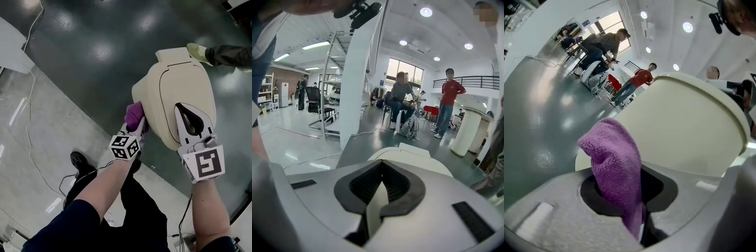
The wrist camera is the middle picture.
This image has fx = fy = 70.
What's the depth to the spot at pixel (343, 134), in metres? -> The spot at pixel (343, 134) sits about 1.047 metres away.
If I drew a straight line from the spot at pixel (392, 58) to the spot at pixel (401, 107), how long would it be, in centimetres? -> I get 673.4 centimetres.
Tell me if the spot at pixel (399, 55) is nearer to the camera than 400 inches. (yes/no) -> Yes
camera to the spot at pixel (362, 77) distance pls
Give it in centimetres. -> The depth is 79.1 centimetres.
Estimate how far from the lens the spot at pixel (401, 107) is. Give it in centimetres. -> It's roughly 142.9 centimetres from the lens.
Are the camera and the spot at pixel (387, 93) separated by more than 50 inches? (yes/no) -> Yes
